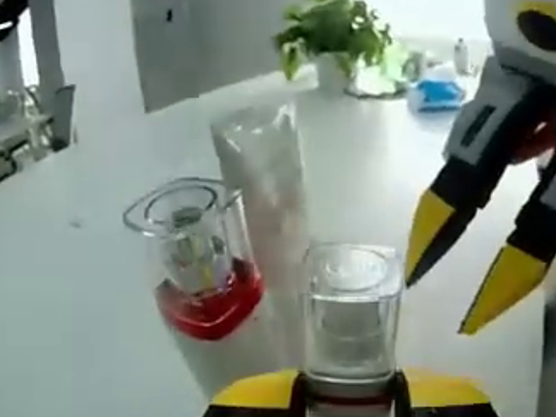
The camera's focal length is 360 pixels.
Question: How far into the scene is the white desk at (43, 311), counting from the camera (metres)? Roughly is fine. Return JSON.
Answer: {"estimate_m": 0.33}

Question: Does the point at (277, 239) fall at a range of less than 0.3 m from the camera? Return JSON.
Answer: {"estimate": true}

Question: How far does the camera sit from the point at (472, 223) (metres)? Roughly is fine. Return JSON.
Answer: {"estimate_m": 0.37}

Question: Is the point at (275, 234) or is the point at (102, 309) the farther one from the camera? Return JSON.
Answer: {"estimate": "point at (102, 309)"}

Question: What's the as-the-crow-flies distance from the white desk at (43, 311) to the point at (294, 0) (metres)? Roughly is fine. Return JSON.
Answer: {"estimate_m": 2.72}

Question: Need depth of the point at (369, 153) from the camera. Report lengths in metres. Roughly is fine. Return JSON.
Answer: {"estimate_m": 0.60}

